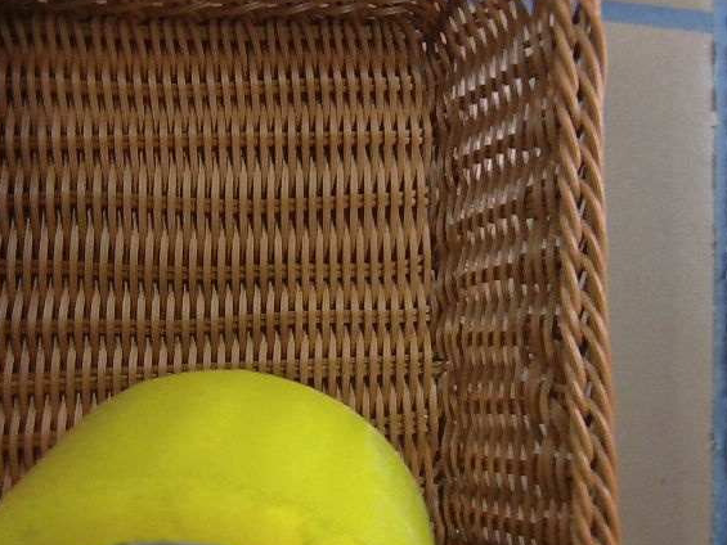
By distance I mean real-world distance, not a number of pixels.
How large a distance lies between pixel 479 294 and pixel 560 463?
0.203 feet

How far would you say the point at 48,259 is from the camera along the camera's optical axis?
8.52 inches

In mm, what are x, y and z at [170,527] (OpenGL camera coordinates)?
(-37, -49, -115)

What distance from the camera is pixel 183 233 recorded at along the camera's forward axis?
223 millimetres

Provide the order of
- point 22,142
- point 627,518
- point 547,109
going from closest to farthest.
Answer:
1. point 547,109
2. point 22,142
3. point 627,518

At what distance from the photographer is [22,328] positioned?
21.3 centimetres

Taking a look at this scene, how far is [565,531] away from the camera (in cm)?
17.9

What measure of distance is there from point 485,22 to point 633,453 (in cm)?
18.2

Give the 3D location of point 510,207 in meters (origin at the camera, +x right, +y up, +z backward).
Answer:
(0.049, 0.022, -0.201)

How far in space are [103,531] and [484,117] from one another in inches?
6.77

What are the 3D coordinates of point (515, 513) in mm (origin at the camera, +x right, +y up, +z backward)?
(50, -80, -197)

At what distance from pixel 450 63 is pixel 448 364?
11.5cm

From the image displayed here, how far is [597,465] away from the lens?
17.8 cm

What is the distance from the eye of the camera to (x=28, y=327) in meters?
0.211

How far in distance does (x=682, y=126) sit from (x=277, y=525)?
242mm

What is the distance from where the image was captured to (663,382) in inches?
9.98

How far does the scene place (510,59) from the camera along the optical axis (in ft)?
0.665

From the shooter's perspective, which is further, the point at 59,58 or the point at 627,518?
the point at 627,518

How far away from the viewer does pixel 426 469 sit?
8.89 inches

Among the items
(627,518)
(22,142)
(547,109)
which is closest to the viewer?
(547,109)

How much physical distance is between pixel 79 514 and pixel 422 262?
148 mm

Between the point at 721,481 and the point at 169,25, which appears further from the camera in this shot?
the point at 721,481
